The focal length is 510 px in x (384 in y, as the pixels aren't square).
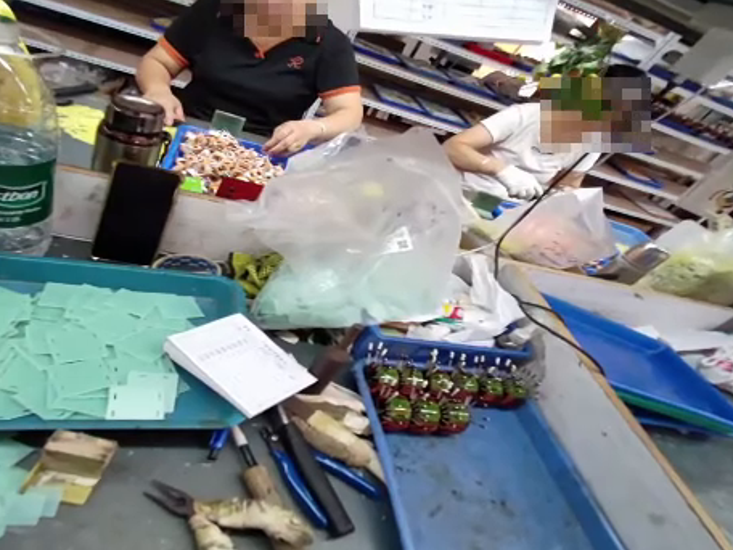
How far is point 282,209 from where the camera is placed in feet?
1.82

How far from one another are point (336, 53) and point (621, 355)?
1039mm

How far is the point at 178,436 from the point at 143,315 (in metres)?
0.17

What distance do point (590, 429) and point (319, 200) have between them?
0.47 m

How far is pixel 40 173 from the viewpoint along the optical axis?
1.542 ft

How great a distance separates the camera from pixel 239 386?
460 millimetres

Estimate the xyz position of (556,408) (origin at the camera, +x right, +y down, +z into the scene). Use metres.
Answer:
(0.232, 0.221, 0.665)

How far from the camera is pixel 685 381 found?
899mm

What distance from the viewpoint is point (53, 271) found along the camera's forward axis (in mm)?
539

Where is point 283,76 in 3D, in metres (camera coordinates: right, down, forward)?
(-0.202, -0.625, 1.175)

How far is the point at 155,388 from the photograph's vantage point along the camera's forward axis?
459 millimetres

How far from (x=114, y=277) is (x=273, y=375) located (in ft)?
0.80

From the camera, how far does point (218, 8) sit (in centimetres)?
113.2

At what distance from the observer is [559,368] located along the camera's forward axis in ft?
2.21

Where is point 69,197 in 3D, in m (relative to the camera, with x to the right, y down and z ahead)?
(-0.363, -0.125, 0.584)

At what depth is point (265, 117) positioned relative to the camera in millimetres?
1223
